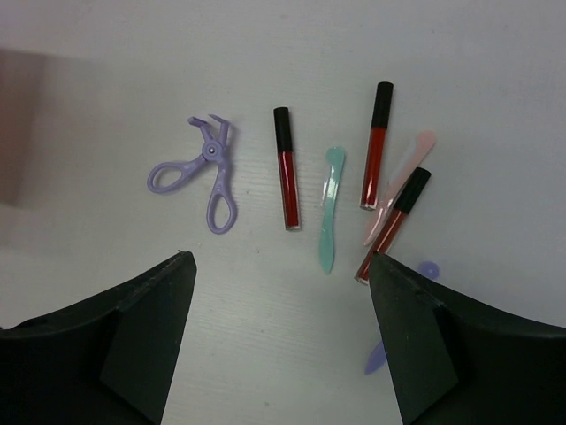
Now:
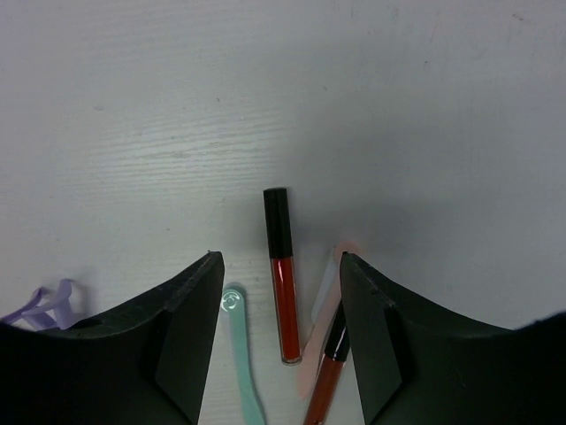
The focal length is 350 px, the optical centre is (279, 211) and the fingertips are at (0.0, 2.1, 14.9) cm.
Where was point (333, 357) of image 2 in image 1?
[400, 210]
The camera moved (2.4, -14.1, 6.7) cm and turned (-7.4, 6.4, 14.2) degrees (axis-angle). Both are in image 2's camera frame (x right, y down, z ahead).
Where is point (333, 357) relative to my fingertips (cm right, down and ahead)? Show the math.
Match in image 1: (400, 210)
Lens distortion: small
Corrected for the turn = (400, 210) rotated by (7.4, -6.4, -14.2) degrees = (350, 141)
Disparity in y = 141 − 357 = -216 px
Pixels from centre = 141 − 211 = -70 px
Depth = (focal length × move down − pixels from centre × move ahead) ÷ disparity = (350 × (-14.1) − (-70) × 6.7) ÷ (-216) = (-4935 − (-469)) ÷ (-216) = -4466 ÷ (-216) = 20.7 cm
Right of the camera = (x − centre x) × depth ÷ focal length = (333 − 279) × 20.7 ÷ 350 = 3.2 cm
Down from the camera = (y − centre y) × depth ÷ focal length = (357 − 211) × 20.7 ÷ 350 = 8.6 cm
Offset = (right, down, depth) − fingertips = (3.2, 8.6, 20.7) − (0.0, 2.1, 14.9) = (3.2, 6.5, 5.8) cm
Between the fingers? no
